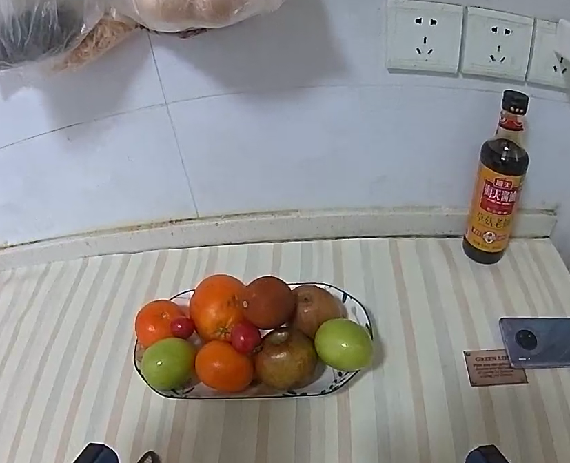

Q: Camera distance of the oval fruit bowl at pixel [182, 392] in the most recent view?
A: 43.3 cm
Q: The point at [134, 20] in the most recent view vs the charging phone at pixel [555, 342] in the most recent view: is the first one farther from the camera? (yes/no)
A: no
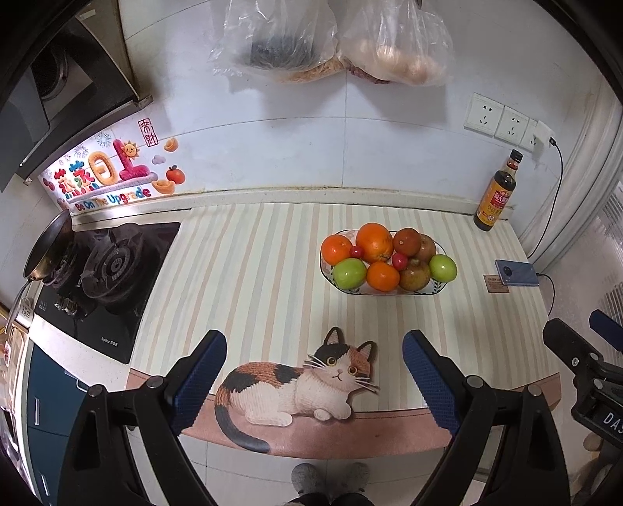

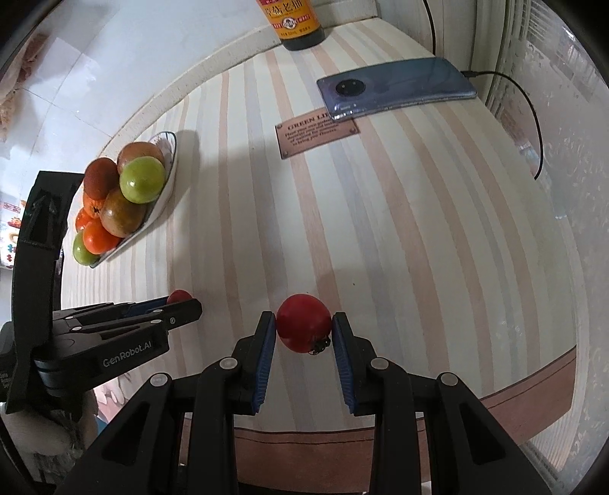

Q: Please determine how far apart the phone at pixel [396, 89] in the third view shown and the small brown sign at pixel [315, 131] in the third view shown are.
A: 9.1 cm
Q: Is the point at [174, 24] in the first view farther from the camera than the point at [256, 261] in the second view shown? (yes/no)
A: no
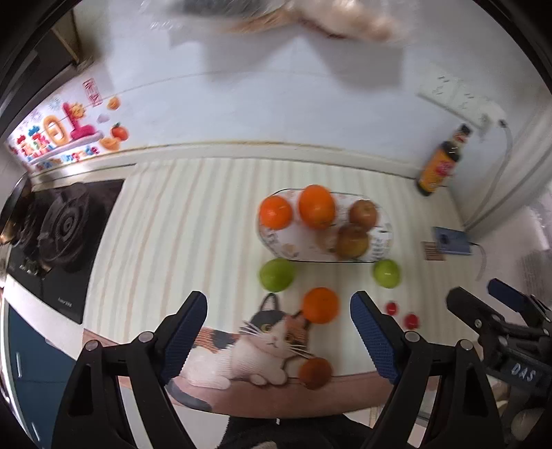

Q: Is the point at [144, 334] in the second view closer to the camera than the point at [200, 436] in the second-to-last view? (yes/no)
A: no
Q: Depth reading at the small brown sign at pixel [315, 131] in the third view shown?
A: 19.2 cm
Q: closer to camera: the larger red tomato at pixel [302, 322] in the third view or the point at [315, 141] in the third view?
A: the larger red tomato at pixel [302, 322] in the third view
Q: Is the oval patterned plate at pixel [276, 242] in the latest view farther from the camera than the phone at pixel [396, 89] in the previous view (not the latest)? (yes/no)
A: yes
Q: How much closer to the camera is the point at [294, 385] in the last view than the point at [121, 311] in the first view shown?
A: 26.8 cm
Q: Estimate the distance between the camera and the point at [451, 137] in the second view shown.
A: 40.9 cm
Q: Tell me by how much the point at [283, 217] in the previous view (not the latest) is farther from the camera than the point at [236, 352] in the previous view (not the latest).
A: 10.0 cm
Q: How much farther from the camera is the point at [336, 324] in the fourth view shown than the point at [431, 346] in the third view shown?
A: 21.1 cm
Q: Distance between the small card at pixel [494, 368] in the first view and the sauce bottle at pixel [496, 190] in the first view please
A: 21.7 cm
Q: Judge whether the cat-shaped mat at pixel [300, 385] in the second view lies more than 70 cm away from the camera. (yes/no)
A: no
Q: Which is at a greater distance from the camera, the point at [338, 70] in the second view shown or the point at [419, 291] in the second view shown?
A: the point at [419, 291] in the second view shown
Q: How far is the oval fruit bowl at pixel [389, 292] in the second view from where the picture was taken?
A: 44.3 cm
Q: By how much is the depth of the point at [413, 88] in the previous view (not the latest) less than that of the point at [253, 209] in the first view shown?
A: 45.3 cm
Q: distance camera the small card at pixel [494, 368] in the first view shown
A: 43.3 cm
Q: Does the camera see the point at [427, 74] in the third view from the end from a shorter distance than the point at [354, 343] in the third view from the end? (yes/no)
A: yes
